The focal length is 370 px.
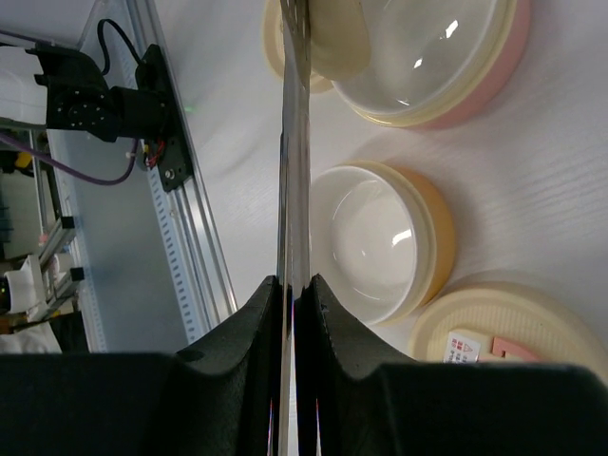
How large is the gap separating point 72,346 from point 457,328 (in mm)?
1048

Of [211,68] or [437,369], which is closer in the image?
[437,369]

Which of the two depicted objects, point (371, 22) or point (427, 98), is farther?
point (371, 22)

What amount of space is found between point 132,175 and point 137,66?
16.6 cm

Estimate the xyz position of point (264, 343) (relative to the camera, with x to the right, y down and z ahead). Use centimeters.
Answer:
(-0.9, 2.6, 8.5)

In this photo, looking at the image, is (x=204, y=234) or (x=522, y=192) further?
(x=204, y=234)

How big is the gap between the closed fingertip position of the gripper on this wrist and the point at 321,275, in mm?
149

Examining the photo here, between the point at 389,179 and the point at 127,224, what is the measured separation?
52.9 centimetres

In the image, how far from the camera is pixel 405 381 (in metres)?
0.03

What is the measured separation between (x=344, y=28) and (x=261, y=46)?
21.5 centimetres

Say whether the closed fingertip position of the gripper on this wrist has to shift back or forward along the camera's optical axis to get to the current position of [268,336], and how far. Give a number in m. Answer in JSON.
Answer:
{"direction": "back", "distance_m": 0.059}

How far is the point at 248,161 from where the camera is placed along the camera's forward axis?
398 mm

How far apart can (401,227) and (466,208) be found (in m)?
0.04

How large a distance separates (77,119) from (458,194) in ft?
1.32

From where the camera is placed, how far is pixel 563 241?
0.686 ft

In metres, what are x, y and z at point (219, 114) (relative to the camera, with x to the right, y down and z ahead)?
(-0.097, -0.134, 0.427)

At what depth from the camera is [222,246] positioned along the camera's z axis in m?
0.45

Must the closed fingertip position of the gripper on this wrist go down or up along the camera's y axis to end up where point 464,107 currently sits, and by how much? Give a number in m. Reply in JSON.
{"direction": "up", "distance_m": 0.092}

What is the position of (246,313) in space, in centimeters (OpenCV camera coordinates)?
(-1.6, 2.2, 10.2)

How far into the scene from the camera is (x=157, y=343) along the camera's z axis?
58.1 cm

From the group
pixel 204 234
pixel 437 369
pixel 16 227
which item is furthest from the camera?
pixel 16 227

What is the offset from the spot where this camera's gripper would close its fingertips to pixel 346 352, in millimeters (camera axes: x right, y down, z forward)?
(12, 5, -73)

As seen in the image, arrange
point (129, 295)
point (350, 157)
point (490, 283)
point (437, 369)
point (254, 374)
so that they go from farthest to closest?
point (129, 295)
point (350, 157)
point (490, 283)
point (254, 374)
point (437, 369)

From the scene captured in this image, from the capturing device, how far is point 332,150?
319 millimetres

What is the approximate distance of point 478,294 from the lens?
0.23 m

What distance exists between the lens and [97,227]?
2.378 feet

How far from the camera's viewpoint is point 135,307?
62.8 cm
